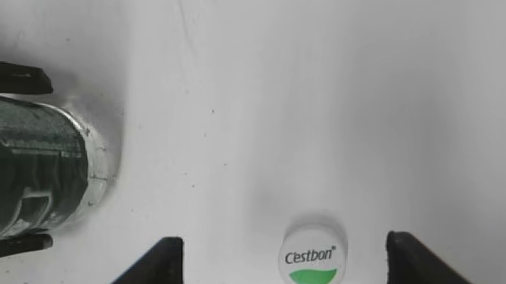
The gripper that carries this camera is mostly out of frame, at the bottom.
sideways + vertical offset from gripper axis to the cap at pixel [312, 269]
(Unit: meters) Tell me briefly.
It's 0.013 meters right and 0.044 meters down.
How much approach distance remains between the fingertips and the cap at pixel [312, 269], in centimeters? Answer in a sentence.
For the fingertips to be even with the cap at pixel [312, 269], the arm must advance 6.0 centimeters.
